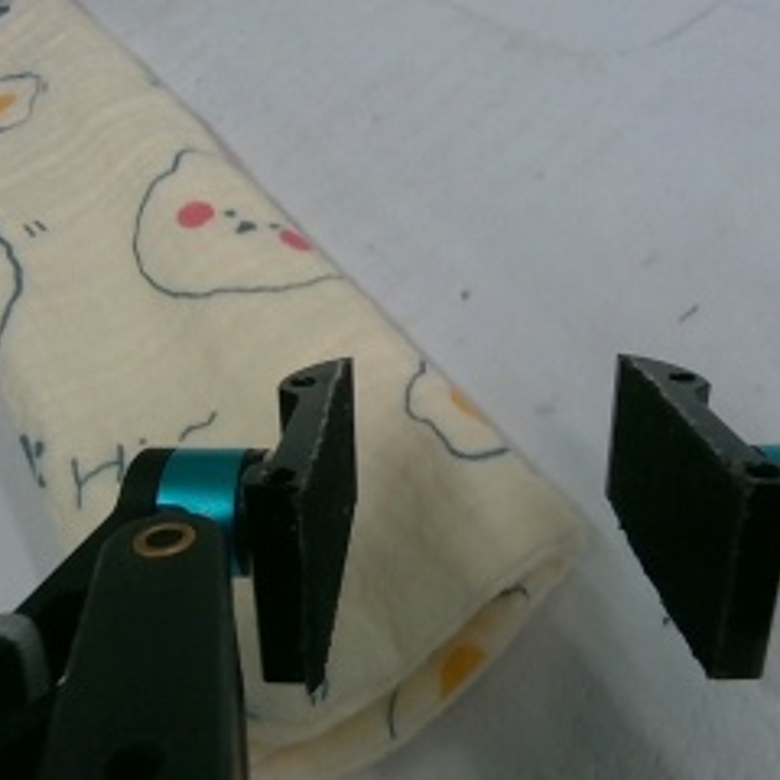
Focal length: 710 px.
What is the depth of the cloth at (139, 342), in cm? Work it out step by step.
True span ~ 7.0 cm
Edge pixels: (26, 450), (279, 212)
Span in the image = sqrt((279 - 26)**2 + (450 - 212)**2) = 347 px
Distance from the camera = focal length * true span / span in the image = 710 * 7.0 / 347 = 14.3 cm
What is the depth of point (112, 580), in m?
0.061
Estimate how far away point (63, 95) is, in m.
0.193
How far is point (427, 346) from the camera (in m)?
0.145
